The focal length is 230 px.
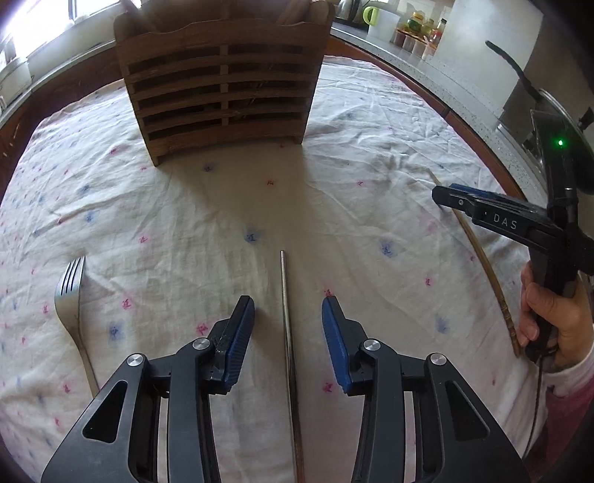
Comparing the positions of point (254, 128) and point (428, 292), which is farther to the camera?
point (254, 128)

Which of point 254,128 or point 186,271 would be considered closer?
point 186,271

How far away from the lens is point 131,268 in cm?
12.4

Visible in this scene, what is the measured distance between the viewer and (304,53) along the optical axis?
123mm

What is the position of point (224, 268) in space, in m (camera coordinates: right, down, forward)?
(-0.037, 0.015, 0.135)

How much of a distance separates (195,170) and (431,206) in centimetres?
21.7

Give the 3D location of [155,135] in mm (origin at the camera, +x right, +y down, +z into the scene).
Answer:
(-104, -87, 148)

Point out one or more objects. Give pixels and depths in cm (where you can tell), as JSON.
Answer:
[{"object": "metal chopstick", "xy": [286, 297], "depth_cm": 13.1}, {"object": "slatted wooden utensil holder", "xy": [223, 86], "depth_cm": 13.2}, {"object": "fork", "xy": [71, 297]}]

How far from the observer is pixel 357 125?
0.775 feet

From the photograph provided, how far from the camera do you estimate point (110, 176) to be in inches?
6.21

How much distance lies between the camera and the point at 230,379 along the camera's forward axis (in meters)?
0.071

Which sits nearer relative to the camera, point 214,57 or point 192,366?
point 192,366

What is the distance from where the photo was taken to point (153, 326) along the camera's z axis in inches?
4.36

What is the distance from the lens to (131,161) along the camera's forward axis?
168 millimetres

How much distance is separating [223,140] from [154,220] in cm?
8.9

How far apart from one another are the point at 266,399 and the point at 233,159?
0.176 m

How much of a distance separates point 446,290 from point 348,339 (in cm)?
12.1

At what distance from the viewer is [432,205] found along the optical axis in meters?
0.189
